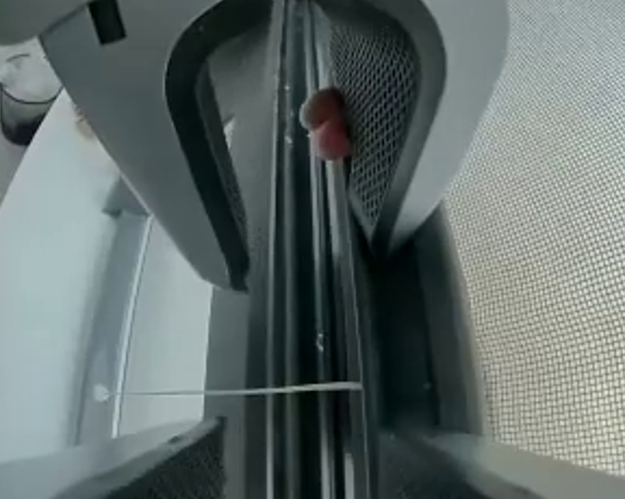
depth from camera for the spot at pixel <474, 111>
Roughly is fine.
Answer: Approximately 8 centimetres
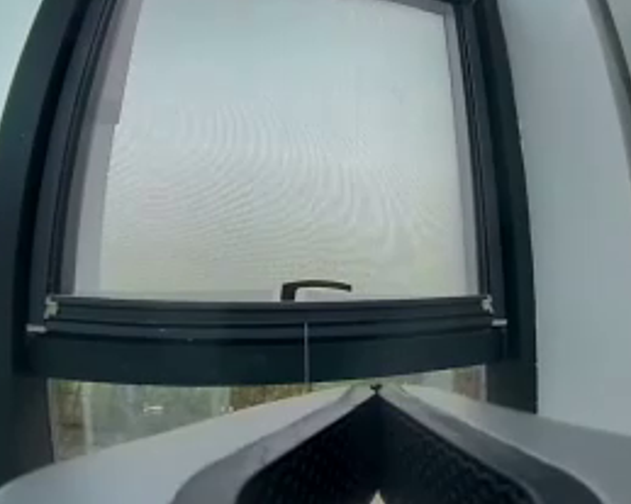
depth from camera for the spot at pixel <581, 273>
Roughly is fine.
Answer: Approximately 53 centimetres
